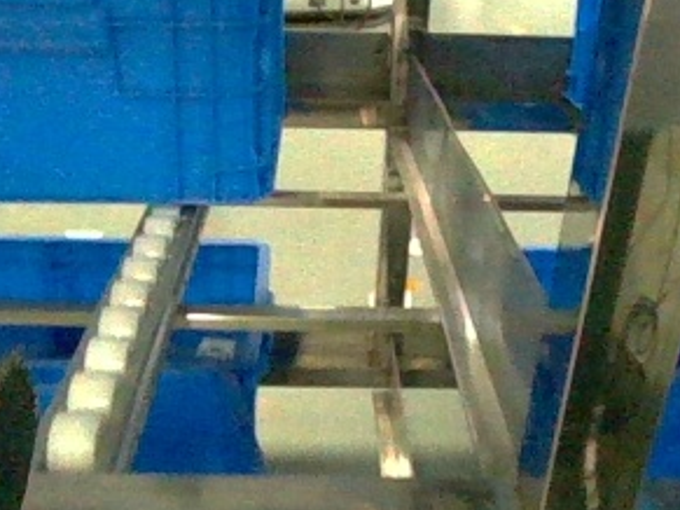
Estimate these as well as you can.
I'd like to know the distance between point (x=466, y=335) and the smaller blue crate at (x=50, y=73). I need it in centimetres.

My estimate is 33 cm.

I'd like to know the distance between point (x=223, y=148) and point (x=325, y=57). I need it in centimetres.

My estimate is 43 cm.

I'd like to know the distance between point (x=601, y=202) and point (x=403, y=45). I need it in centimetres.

My estimate is 78 cm.

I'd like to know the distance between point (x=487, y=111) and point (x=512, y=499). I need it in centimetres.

My estimate is 72 cm.

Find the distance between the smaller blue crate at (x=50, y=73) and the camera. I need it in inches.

25 in from the camera.

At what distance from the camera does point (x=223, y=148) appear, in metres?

That's 0.67 m.

